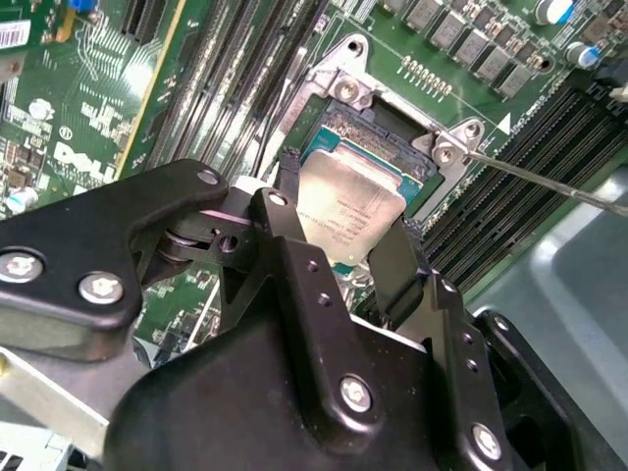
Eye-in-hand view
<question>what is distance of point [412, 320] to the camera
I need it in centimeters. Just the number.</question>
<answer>11.4</answer>
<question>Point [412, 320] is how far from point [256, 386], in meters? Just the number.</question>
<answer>0.065</answer>
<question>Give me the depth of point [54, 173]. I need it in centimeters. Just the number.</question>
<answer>16.7</answer>
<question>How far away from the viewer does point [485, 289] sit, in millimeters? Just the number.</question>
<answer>193</answer>
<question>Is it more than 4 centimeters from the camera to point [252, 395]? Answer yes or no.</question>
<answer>yes</answer>
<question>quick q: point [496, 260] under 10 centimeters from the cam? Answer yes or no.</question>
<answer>no</answer>
